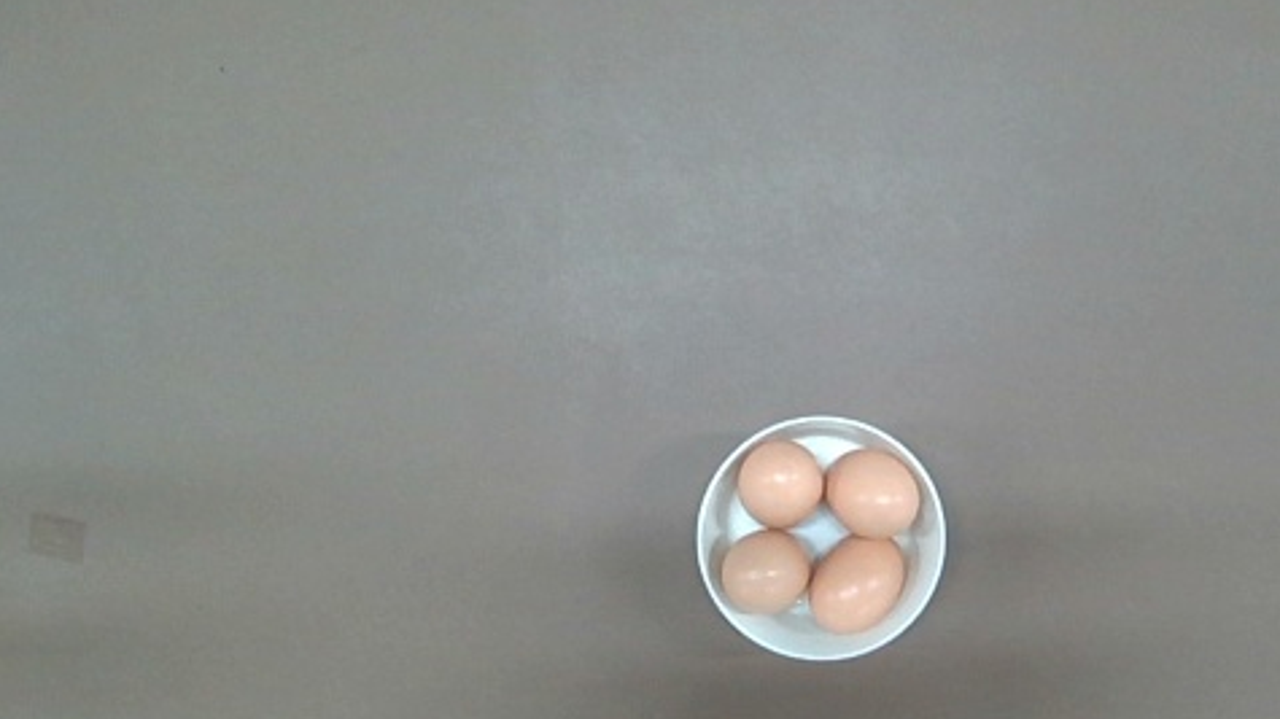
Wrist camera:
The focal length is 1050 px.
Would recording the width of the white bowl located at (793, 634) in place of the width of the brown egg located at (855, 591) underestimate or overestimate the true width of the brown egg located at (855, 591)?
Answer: Overestimate
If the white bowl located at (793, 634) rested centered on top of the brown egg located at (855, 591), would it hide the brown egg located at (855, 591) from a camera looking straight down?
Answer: Yes
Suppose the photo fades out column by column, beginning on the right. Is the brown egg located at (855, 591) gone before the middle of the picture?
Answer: Yes
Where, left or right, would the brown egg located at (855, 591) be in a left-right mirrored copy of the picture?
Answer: Left
